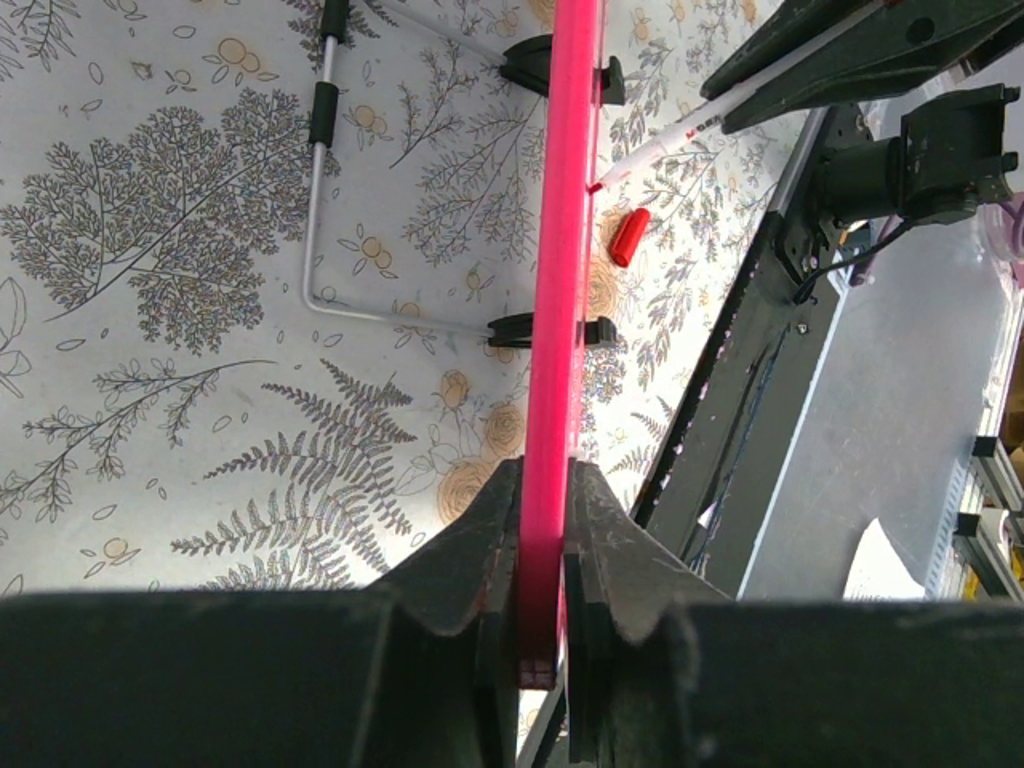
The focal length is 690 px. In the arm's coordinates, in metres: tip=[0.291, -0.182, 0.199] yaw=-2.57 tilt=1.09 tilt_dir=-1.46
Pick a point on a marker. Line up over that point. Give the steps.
Marker: at (679, 135)
Where the gripper would land: (267, 450)
Error right in the image ≈ 0.114 m
Error up in the image ≈ 0.128 m
Image right, in the arm's axes = (cos(yaw), sin(yaw)) = (cos(-2.57), sin(-2.57)) = (-0.841, -0.541)
Image up, in the arm's axes = (-sin(yaw), cos(yaw)) = (0.541, -0.841)
Move = error right × image right + error up × image up = 0.114 × (-0.841, -0.541) + 0.128 × (0.541, -0.841) = (-0.027, -0.169) m
New position = tip + move = (0.291, -0.182) + (-0.027, -0.169) = (0.264, -0.351) m
Distance to move = √((-0.027)² + (-0.169)²) = 0.171 m
Already lined up (within 0.02 m)? 0.171 ≥ 0.02, so no
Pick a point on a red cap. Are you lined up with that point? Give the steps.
Red cap: at (636, 223)
Where the gripper would land: (267, 450)
Error right in the image ≈ 0.219 m
Error up in the image ≈ 0.139 m
Image right, in the arm's axes = (cos(yaw), sin(yaw)) = (cos(-2.57), sin(-2.57)) = (-0.841, -0.541)
Image up, in the arm's axes = (-sin(yaw), cos(yaw)) = (0.541, -0.841)
Move = error right × image right + error up × image up = 0.219 × (-0.841, -0.541) + 0.139 × (0.541, -0.841) = (-0.109, -0.235) m
New position = tip + move = (0.291, -0.182) + (-0.109, -0.235) = (0.182, -0.417) m
Distance to move = √((-0.109)² + (-0.235)²) = 0.259 m
Lined up (within 0.02 m)? 0.259 ≥ 0.02, so no
